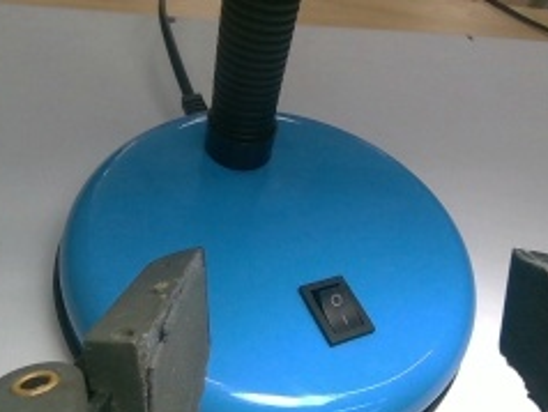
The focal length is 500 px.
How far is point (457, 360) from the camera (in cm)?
15.2
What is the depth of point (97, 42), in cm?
24.9
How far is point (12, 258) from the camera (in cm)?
16.2
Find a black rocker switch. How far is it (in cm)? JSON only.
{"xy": [337, 311], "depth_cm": 14.5}
